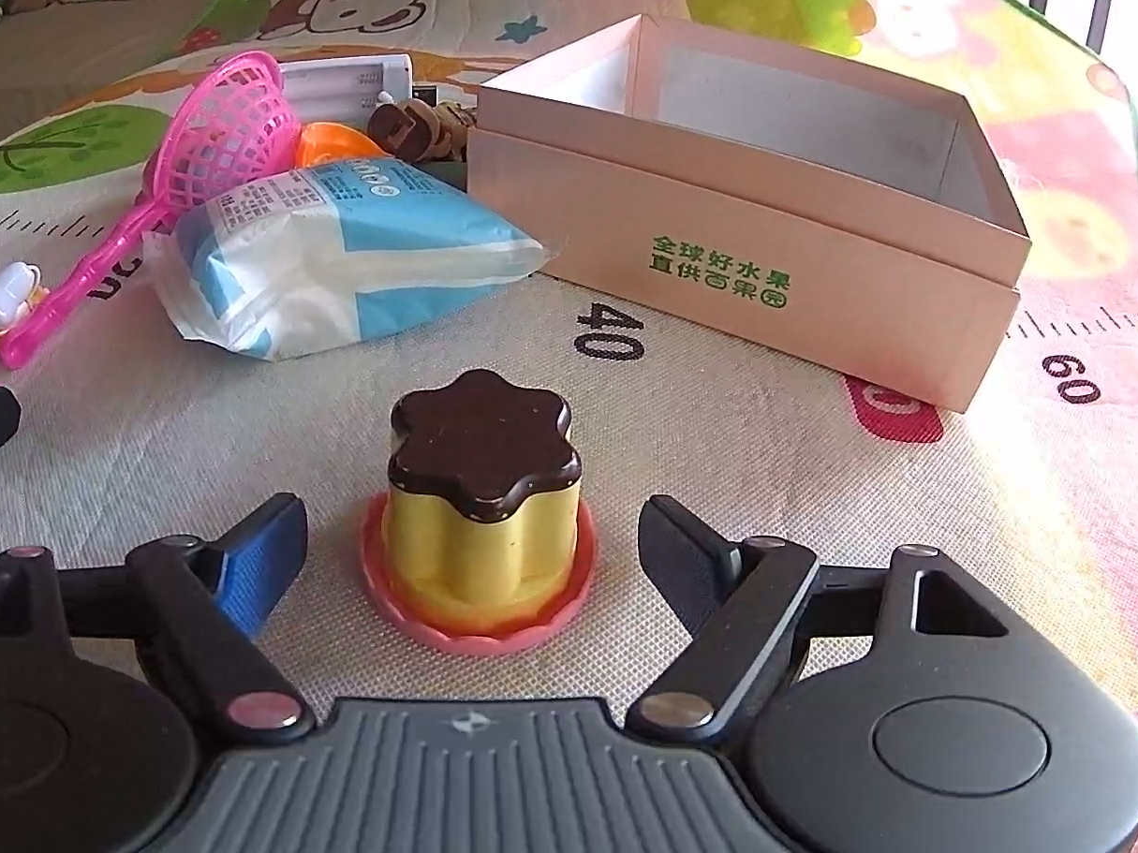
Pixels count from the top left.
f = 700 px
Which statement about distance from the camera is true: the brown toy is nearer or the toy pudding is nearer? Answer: the toy pudding is nearer
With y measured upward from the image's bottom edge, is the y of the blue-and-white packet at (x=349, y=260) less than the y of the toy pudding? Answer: no
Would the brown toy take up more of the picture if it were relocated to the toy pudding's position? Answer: yes
